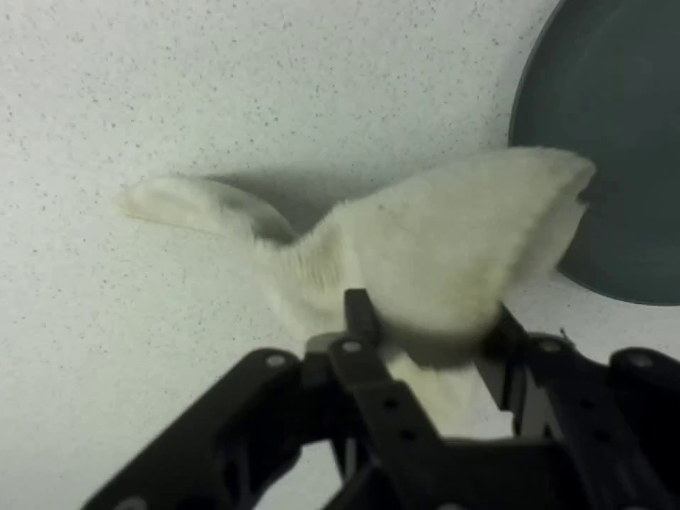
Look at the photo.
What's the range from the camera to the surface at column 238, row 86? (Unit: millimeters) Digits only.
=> 320
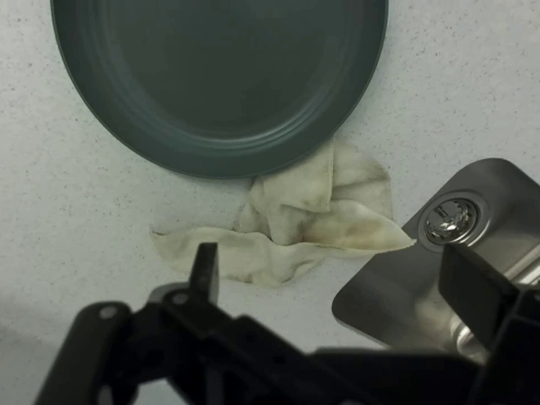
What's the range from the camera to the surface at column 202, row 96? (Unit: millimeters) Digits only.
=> 361
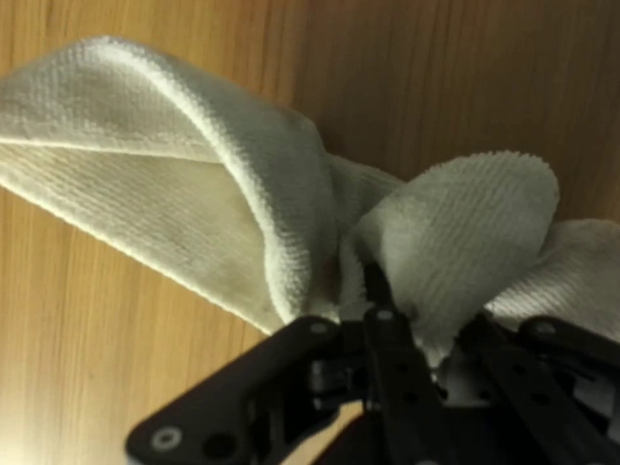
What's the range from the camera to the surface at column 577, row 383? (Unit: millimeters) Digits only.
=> 110
